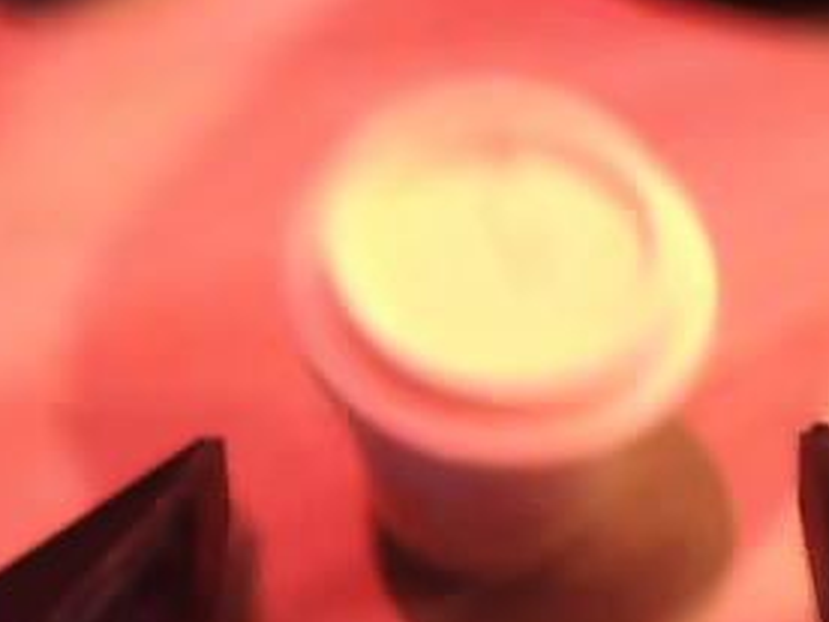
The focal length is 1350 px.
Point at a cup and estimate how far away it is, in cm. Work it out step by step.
Position in the image: (500, 274)
Edges: (334, 159), (627, 452)
Apparent size = √((627 - 334)² + (452 - 159)²) = 414 px
Actual size ≈ 3.6 cm
Depth = focal length × actual size / apparent size = 1350 × 3.6 / 414 = 11.7 cm
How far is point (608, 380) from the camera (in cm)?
10.8
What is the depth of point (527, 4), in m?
0.20
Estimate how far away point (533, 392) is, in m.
0.10
